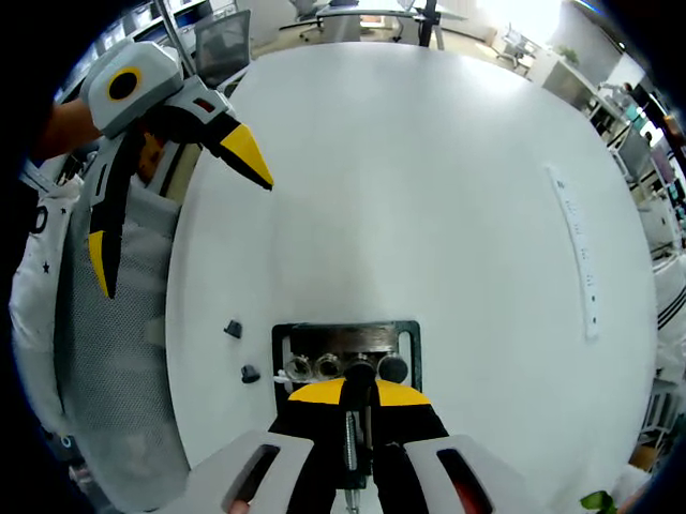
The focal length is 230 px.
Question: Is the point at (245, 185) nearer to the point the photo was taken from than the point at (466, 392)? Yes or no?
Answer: No

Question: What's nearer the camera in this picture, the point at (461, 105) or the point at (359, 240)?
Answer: The point at (359, 240)

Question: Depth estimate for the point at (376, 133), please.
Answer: 26.0 cm

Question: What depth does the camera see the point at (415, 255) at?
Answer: 21.9 cm

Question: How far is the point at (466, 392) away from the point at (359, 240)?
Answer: 19.1 cm

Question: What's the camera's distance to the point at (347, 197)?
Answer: 23.6 cm

